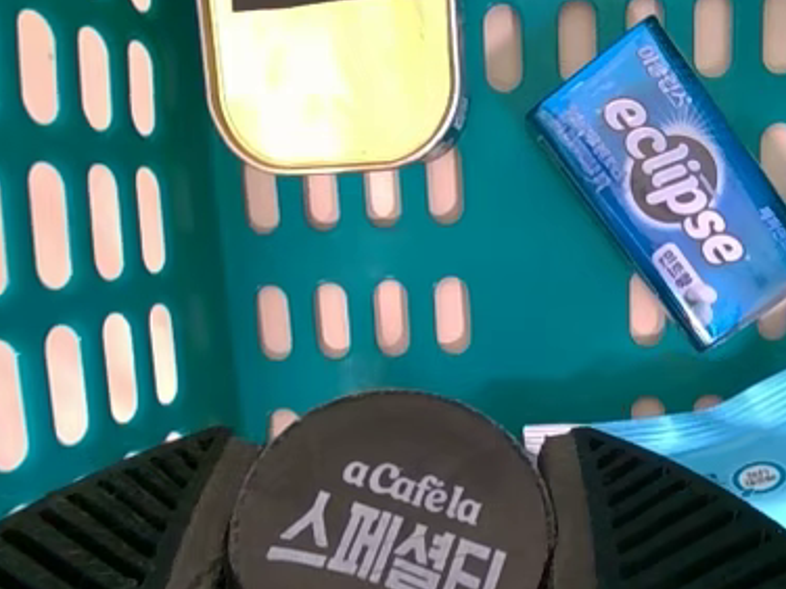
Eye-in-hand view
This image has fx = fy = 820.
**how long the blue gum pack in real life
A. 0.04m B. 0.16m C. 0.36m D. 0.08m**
D. 0.08m

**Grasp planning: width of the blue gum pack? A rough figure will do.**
0.04m

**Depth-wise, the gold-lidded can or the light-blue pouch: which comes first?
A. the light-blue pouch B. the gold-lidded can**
B. the gold-lidded can

